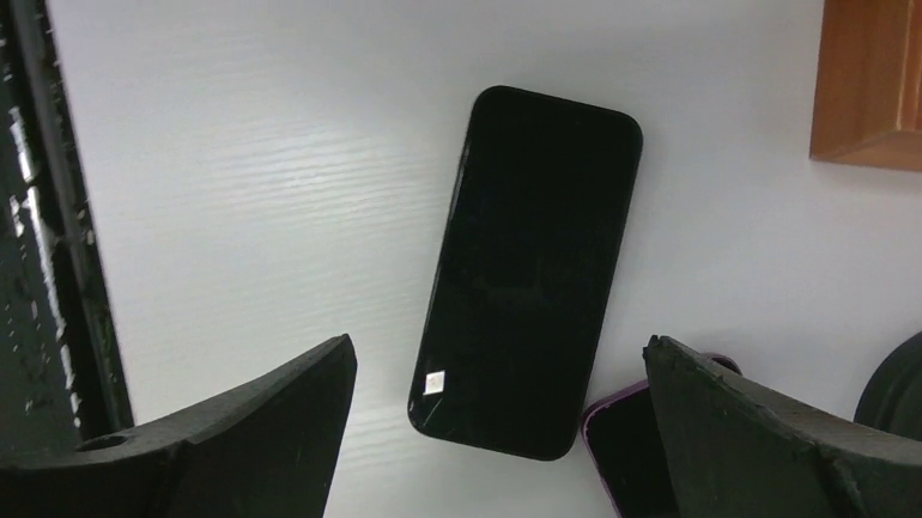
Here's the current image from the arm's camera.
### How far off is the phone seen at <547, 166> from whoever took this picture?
The depth is 21.1 centimeters.

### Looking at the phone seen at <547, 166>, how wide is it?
Looks like 7.1 centimeters.

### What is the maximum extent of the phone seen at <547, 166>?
Roughly 14.6 centimeters at its longest.

